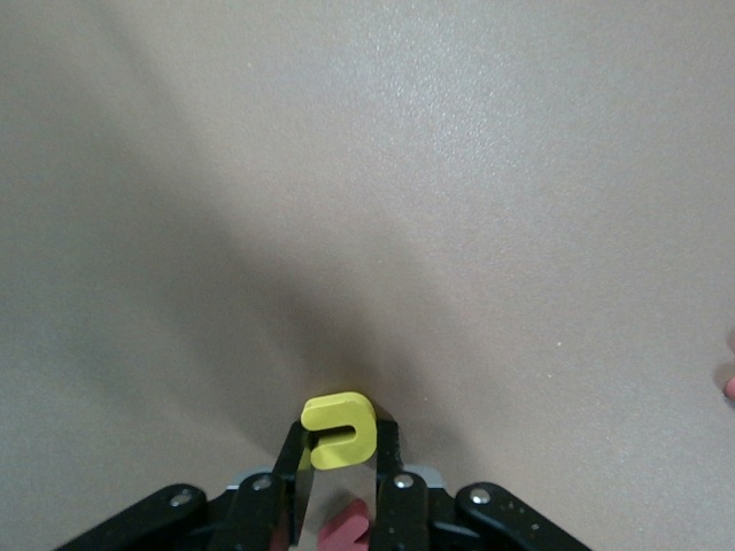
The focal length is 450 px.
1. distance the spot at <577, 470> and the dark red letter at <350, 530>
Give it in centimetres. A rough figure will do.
about 8 centimetres
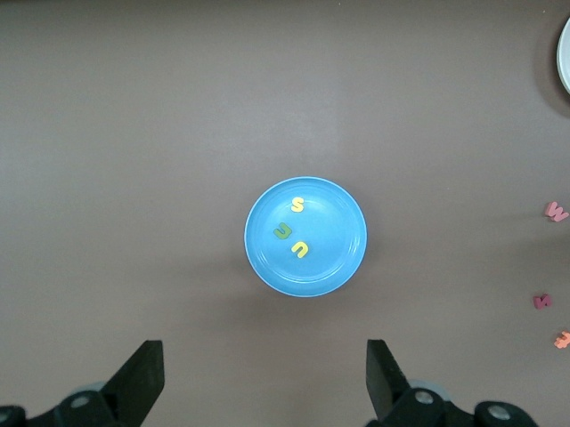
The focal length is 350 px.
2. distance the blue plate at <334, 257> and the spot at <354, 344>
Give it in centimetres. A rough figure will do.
about 16 centimetres
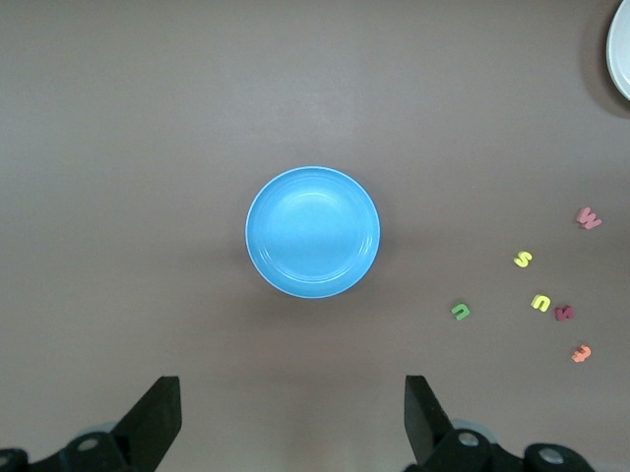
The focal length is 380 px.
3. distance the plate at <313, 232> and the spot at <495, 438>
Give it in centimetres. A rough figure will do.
about 48 centimetres
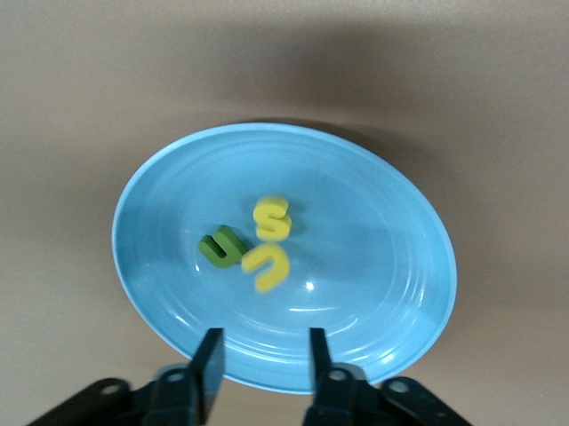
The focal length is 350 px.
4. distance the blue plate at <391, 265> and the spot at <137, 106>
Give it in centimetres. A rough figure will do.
about 17 centimetres
